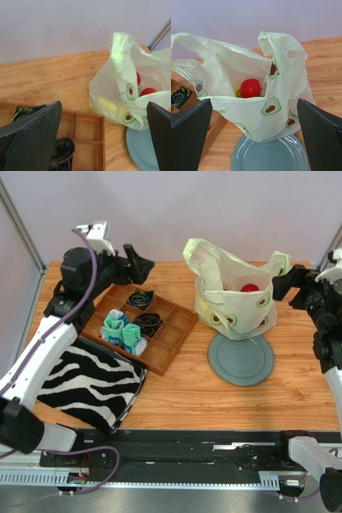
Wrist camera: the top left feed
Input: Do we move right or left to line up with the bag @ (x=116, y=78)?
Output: right
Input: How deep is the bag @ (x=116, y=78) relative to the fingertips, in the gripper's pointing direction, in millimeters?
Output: 153 millimeters
